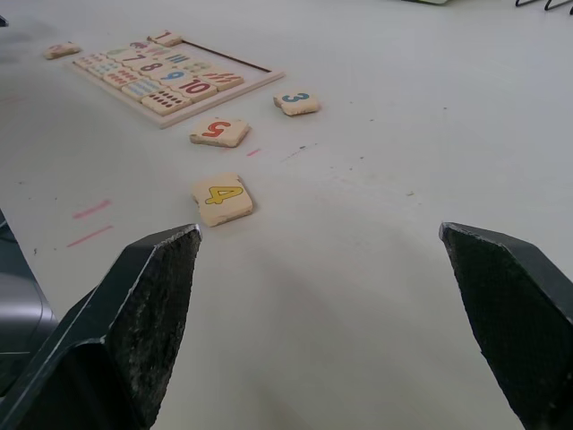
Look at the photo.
[request] The point at column 258, row 270 or the point at column 296, row 82, farther from camera?
[reply] point at column 296, row 82
[request] Find the real distance, not the image one, between the point at column 258, row 270 and the point at column 296, row 82. In cm, please. No need to be exact. Digits only.
[reply] 20
[request] I want the one farther from the camera, the point at column 364, row 145 or the point at column 320, row 205.
[reply] point at column 364, row 145
[request] How far into the scene is the point at column 28, row 196, counting from the camera? In cm, please. No need to be exact. Digits only.
[reply] 20
